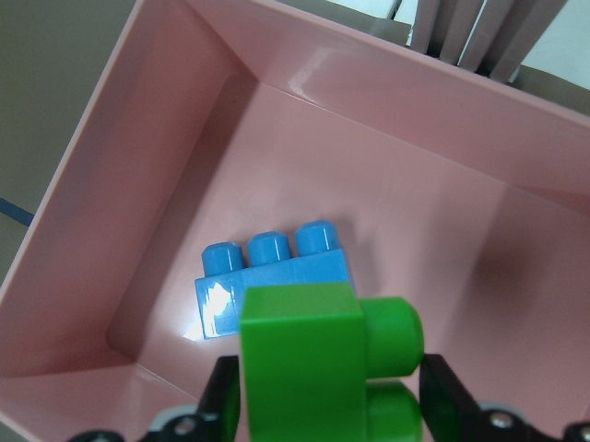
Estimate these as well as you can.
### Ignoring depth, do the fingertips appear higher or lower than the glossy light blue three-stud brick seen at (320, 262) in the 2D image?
The fingertips are lower in the 2D image.

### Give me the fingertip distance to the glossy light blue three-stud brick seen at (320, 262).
Distance is 0.097 meters.

